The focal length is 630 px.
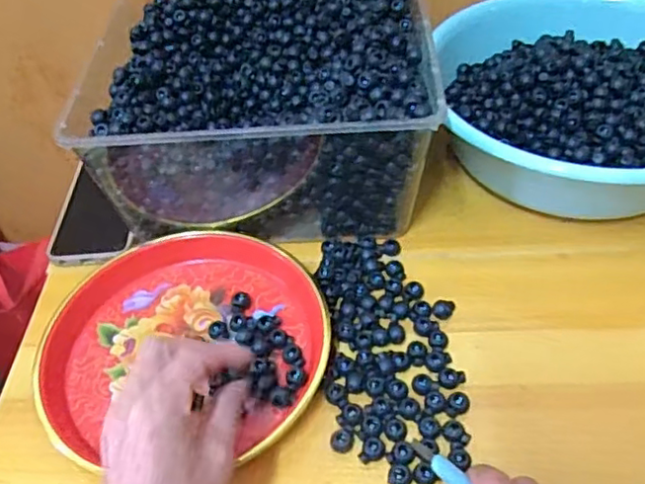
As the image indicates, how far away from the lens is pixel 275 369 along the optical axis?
0.466m

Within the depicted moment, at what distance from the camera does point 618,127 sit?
0.532m

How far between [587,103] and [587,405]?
25.6 centimetres

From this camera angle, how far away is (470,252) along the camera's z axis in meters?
0.551

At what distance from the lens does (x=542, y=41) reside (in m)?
0.631

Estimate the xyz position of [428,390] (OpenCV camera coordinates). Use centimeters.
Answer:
(7.6, 10.8, 45.6)

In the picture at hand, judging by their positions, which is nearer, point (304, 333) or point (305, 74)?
point (304, 333)

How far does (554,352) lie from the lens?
1.552 ft

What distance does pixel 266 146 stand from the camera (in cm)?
47.1

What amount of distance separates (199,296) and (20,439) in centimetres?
17.0

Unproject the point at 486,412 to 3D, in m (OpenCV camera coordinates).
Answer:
(0.116, 0.121, 0.448)

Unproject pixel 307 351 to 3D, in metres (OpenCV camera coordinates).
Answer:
(-0.011, 0.084, 0.482)

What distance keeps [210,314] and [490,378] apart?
0.225 m

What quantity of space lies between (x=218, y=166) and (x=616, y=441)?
13.55 inches

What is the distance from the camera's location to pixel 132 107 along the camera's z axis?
531mm

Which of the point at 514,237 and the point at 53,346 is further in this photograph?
the point at 514,237

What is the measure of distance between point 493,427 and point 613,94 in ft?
1.009

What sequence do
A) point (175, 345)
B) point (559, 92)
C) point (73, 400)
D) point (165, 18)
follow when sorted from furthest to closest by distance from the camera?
point (165, 18)
point (559, 92)
point (73, 400)
point (175, 345)

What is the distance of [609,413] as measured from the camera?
43.9 cm

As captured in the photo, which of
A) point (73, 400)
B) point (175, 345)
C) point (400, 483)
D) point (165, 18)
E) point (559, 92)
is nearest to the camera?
point (175, 345)

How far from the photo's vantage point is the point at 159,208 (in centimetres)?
52.7

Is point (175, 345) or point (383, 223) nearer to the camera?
point (175, 345)

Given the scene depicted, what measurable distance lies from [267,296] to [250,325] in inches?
1.40
